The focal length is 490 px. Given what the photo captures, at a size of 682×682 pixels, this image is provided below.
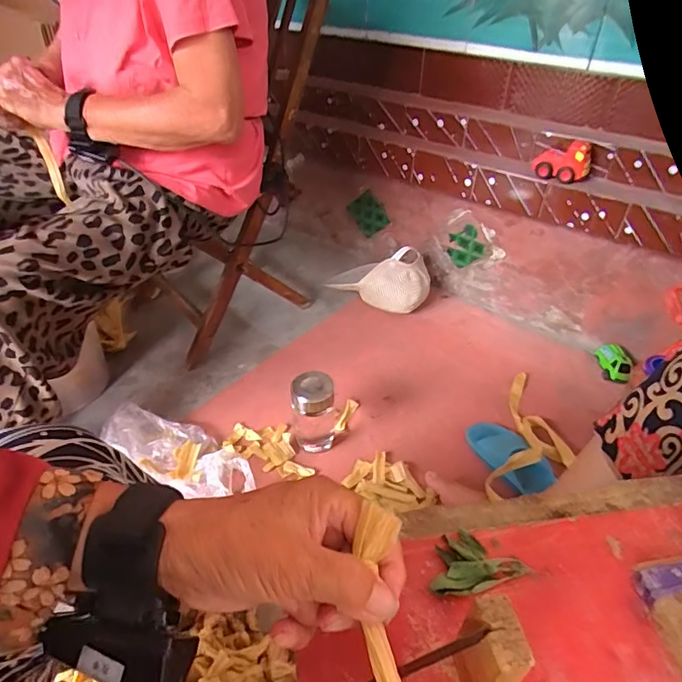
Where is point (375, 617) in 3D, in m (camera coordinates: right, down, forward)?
(0.016, 0.131, 0.234)

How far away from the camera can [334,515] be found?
10.09 inches

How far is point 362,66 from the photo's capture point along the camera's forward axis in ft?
3.702

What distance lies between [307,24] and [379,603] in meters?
0.932

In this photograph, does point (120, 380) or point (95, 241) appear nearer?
point (95, 241)

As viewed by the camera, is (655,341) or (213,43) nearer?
(213,43)

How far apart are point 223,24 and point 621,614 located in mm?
743

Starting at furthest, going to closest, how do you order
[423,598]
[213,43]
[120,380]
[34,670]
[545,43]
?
[120,380], [545,43], [213,43], [34,670], [423,598]

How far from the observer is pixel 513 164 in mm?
1029

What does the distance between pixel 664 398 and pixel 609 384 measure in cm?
45.5

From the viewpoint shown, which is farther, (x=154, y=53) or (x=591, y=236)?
(x=591, y=236)

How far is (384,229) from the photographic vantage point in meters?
1.338

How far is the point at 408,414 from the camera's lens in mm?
1003

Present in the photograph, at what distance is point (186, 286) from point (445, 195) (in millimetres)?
699

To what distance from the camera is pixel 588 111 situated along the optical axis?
0.979 meters

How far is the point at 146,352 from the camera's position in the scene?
1121 mm

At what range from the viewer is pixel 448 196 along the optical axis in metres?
1.162

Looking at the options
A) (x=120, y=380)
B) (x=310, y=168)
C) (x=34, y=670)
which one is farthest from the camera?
(x=310, y=168)

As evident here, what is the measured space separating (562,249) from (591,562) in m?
0.879

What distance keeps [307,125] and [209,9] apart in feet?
2.209

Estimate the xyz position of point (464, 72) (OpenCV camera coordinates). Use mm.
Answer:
(264, -573, 1044)

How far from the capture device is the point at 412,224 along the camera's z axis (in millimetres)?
1234

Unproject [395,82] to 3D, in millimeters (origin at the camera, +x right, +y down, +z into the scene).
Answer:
(131, -622, 1178)
